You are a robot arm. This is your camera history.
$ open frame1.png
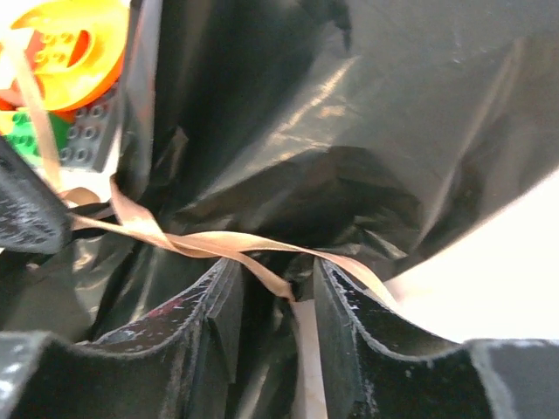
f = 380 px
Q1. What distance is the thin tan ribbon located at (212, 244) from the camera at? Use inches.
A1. 5.4 inches.

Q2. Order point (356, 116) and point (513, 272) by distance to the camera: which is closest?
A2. Point (356, 116).

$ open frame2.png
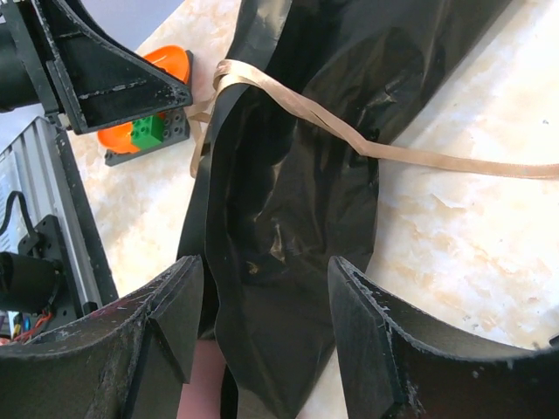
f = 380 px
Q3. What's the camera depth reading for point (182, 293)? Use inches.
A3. 4.5 inches.

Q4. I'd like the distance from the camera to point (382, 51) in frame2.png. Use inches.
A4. 10.0 inches.

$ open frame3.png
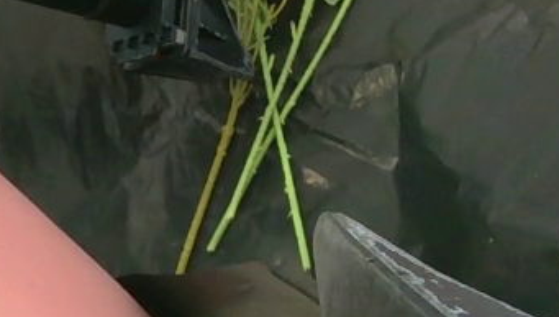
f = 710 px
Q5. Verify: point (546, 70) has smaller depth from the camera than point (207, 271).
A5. No.

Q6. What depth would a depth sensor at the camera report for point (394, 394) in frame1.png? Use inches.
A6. 1.9 inches.

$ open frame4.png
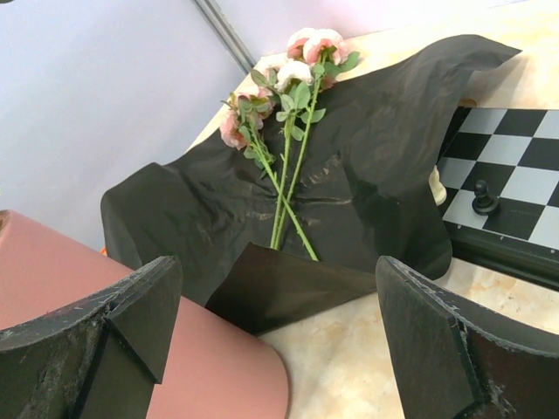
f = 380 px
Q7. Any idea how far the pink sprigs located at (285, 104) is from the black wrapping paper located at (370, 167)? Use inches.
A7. 11.0 inches.

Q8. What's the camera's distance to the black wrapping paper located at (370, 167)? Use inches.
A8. 16.4 inches.

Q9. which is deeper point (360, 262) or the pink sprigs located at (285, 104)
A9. The pink sprigs located at (285, 104).

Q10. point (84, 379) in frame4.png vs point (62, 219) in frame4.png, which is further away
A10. Point (62, 219) in frame4.png.

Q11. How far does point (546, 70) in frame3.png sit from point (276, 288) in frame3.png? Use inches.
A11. 8.9 inches.

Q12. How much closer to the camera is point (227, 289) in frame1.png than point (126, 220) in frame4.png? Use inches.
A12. 18.0 inches.

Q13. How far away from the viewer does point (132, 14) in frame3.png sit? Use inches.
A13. 18.9 inches.

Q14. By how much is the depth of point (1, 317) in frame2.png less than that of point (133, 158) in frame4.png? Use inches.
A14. 13.8 inches.

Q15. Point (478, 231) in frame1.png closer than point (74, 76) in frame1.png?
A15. Yes.

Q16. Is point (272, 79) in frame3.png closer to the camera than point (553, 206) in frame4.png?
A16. No.

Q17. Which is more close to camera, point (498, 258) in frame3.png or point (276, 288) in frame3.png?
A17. Point (276, 288) in frame3.png.

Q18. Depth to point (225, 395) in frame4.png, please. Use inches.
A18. 11.3 inches.

